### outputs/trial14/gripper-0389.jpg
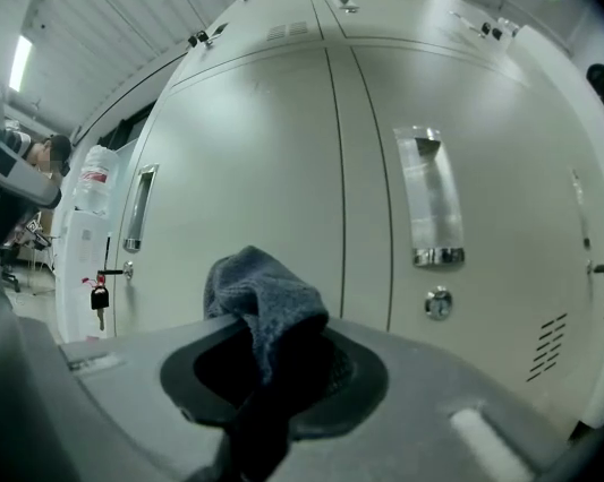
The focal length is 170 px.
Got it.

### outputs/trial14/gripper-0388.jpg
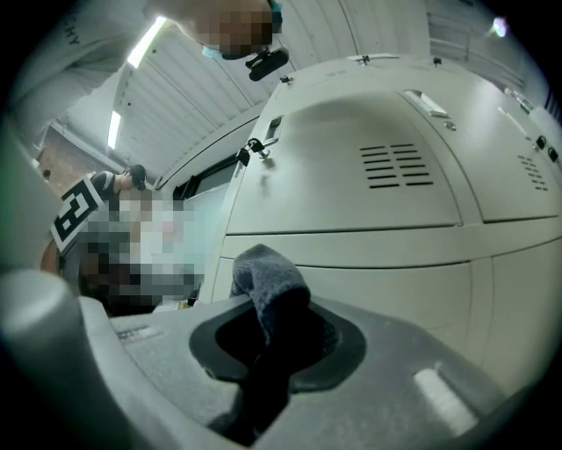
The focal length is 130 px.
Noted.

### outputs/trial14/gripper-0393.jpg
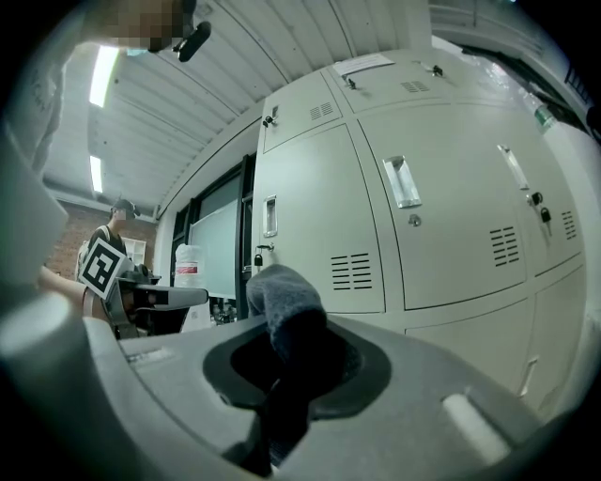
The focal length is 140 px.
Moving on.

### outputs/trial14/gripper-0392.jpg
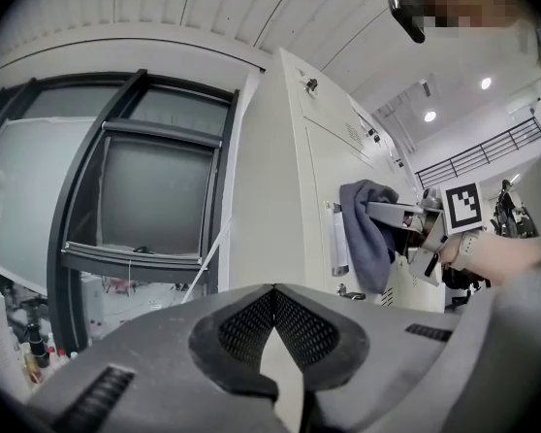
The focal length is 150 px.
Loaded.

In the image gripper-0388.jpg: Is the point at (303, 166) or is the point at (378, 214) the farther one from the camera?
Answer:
The point at (303, 166)
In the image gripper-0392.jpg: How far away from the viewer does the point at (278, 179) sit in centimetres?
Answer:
~25.0 cm
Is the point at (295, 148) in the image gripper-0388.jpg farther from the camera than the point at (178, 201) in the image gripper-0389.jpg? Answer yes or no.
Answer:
Yes
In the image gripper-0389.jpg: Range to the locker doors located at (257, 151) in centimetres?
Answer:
~13.1 cm
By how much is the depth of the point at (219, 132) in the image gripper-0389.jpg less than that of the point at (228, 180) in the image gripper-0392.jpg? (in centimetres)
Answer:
61.4 cm
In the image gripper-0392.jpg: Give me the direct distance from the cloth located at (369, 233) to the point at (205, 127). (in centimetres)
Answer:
~137.8 cm
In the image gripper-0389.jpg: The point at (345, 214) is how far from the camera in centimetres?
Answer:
~11.5 cm
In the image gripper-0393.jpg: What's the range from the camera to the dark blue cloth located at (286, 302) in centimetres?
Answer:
~7.5 cm
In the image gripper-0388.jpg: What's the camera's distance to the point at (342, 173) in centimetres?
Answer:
~13.0 cm
